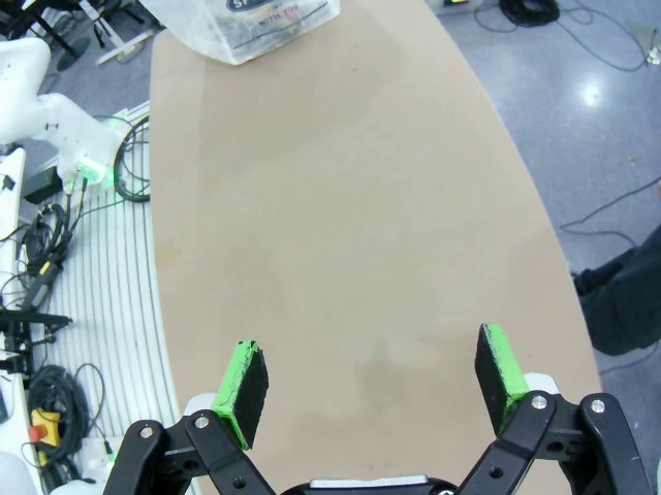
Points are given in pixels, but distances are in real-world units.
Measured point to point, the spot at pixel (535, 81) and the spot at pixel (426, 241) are 137.0 cm apart.
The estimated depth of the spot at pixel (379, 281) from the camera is 44.5 cm.
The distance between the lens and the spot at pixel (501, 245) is 42.6 cm.
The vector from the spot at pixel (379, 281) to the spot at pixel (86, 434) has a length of 51.6 cm.
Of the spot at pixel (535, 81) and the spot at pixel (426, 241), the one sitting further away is the spot at pixel (535, 81).
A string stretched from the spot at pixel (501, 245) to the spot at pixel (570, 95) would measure 137.1 cm.
